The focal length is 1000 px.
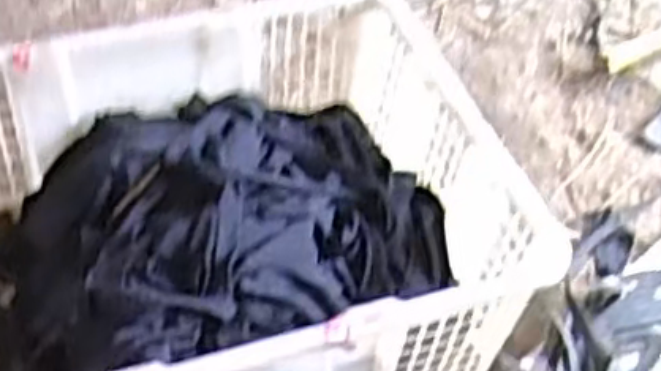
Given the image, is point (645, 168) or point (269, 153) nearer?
point (269, 153)

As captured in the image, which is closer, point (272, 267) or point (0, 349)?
point (272, 267)

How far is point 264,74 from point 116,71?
13.4 centimetres

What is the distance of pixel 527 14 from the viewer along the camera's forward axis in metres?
1.102

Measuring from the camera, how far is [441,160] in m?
0.834

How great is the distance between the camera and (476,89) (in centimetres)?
102.8

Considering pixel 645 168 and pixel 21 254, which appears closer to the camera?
pixel 21 254

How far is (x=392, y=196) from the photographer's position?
2.739 feet

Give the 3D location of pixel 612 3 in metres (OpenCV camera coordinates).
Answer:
(0.308, -0.199, 1.110)

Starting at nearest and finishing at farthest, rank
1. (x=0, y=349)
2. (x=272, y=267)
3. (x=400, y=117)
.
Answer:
(x=272, y=267)
(x=0, y=349)
(x=400, y=117)

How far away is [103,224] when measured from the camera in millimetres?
782

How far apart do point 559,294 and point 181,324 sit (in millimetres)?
358

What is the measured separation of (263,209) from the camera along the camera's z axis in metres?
0.741

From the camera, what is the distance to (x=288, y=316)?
68.2 cm

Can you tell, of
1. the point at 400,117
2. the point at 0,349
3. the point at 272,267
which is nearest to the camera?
the point at 272,267

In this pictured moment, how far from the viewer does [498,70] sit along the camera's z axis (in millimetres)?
1051

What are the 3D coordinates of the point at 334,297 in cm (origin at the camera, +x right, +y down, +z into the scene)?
(0.3, 8.3, 73.8)

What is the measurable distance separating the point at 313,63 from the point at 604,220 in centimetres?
30.2

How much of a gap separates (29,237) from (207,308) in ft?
0.814

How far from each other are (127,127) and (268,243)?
0.206 metres

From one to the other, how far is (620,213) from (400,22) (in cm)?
27.2

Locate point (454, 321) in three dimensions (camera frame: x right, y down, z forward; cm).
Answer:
(8.7, 9.6, 70.6)

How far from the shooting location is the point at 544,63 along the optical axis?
1055mm
